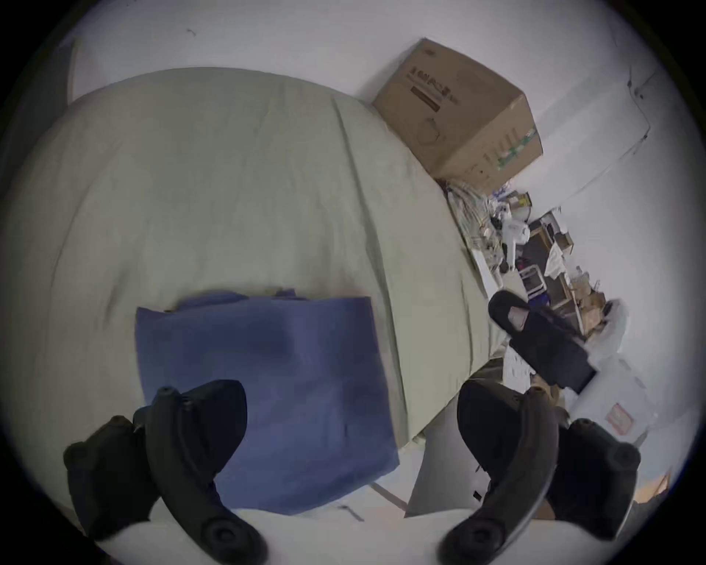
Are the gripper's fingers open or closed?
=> The gripper is open, with its two fingers spread wide apart.
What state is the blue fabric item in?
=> Folded and lying flat
Which has the lower depth value, point x=267, y=146 or the shirt @ x=264, y=390? Use a full sentence.
=> Of point x=267, y=146 and the shirt @ x=264, y=390, the shallower in depth is the shirt @ x=264, y=390.
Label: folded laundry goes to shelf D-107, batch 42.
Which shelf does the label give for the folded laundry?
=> The label gives shelf D-107.
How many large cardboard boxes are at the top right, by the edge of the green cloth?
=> There is one large cardboard box there.
Is point x=422, y=312 located more distant from the camera compared to point x=315, y=412?
=> yes
